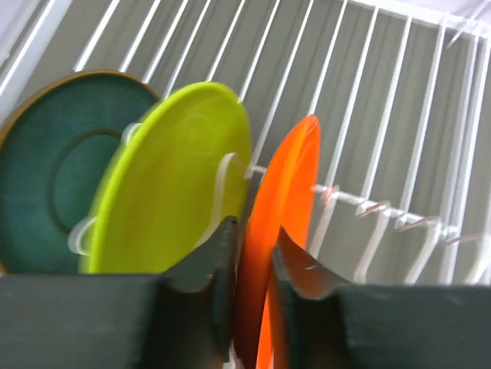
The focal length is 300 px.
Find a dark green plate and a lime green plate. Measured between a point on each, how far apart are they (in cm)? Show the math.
Dark green plate: pixel (60, 138), depth ≈ 15.2 cm
Lime green plate: pixel (156, 200), depth ≈ 13.8 cm
Difference across the image ≈ 6.2 cm
Depth difference = 15.2 − 13.8 = 1.4 cm
Total distance = √(difference across the image² + depth difference²) = √(6.2² + 1.4²) = 6.4 cm
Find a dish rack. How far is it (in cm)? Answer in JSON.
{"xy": [397, 98], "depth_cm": 27.0}
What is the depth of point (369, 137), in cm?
26.1
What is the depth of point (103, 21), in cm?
28.6
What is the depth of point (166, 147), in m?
0.138
